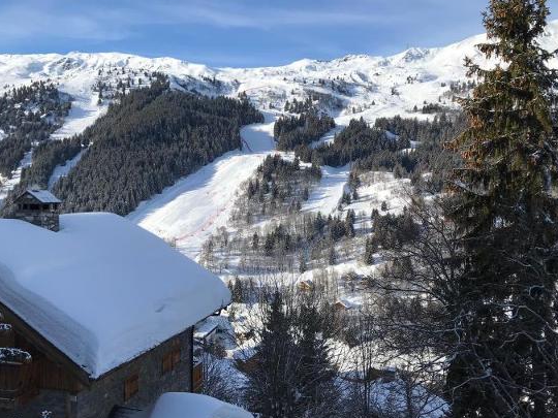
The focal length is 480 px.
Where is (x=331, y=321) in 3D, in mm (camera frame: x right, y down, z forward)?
(3510, 7608, 32770)

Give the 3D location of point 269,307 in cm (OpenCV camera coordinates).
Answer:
(-54, 538, 2648)

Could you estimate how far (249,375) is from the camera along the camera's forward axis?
23370 millimetres

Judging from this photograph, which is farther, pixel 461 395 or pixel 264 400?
pixel 264 400

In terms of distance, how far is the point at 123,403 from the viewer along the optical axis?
11649 mm

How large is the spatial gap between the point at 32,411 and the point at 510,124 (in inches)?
499

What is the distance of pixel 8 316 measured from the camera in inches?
380

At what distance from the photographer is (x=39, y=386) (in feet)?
32.7

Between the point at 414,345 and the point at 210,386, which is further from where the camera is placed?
the point at 210,386

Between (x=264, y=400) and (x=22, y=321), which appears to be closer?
(x=22, y=321)

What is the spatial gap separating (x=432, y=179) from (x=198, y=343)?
69.7ft

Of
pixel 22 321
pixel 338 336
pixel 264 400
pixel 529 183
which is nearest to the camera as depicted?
pixel 22 321

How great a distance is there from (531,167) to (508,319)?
3549 millimetres

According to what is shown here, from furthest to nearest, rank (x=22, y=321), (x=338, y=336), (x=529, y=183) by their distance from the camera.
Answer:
1. (x=338, y=336)
2. (x=529, y=183)
3. (x=22, y=321)

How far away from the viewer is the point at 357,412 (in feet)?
70.3

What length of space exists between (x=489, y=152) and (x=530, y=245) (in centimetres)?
313

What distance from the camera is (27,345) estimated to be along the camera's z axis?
32.5 feet

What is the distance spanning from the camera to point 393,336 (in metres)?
11.8

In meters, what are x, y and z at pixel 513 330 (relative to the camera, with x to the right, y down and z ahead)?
(5.08, 2.65, 10.69)

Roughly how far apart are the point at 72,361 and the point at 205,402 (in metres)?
3.98

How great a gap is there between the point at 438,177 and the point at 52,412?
11350 mm

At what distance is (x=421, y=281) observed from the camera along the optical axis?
12.2m

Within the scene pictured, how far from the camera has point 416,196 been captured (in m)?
13.2
